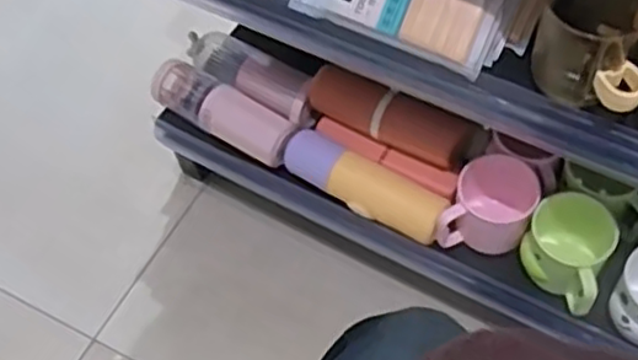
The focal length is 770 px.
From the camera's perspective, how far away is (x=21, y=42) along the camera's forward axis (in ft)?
5.60

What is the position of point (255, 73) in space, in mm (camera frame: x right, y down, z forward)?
(-86, -145, 1057)

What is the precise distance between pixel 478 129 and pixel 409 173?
10.0 cm

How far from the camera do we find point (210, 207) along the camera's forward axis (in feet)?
3.96

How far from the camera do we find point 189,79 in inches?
42.12

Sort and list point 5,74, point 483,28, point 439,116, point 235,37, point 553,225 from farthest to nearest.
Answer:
point 5,74 → point 235,37 → point 439,116 → point 553,225 → point 483,28

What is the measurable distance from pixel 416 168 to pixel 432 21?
0.28m

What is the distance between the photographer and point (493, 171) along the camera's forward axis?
0.87 meters

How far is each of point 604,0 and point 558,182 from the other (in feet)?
0.84

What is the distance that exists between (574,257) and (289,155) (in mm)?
372

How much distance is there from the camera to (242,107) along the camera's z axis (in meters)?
1.02

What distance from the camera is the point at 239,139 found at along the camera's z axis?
40.27 inches

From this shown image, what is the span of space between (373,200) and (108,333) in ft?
1.45

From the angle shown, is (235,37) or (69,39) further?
(69,39)

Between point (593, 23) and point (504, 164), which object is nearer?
point (593, 23)

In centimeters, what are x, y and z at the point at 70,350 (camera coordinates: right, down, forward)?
(-34.5, 23.8, 108.4)

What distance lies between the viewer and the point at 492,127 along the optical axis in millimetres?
912

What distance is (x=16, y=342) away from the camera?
109.9 centimetres

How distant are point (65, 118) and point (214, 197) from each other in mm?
776

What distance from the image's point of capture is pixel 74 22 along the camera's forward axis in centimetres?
177.0

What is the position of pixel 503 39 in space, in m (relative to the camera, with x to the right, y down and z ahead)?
(0.174, -0.132, 0.721)

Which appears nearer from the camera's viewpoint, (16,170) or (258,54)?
(258,54)

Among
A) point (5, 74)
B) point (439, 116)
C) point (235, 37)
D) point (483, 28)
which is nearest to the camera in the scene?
point (483, 28)
